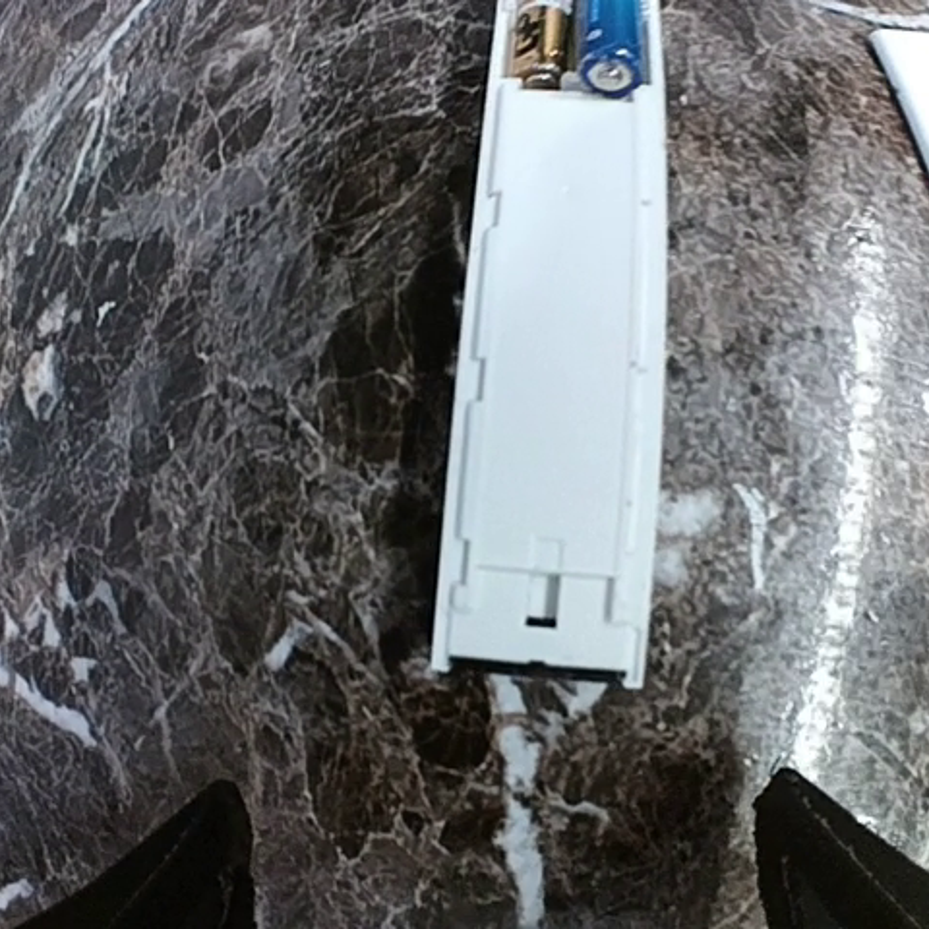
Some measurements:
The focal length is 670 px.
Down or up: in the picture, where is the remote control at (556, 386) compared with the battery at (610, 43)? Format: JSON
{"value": "down"}

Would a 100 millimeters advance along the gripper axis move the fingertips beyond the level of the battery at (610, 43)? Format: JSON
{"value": true}

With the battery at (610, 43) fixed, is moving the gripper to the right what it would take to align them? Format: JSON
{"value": true}

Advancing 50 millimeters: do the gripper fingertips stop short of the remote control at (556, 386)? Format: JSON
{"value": false}

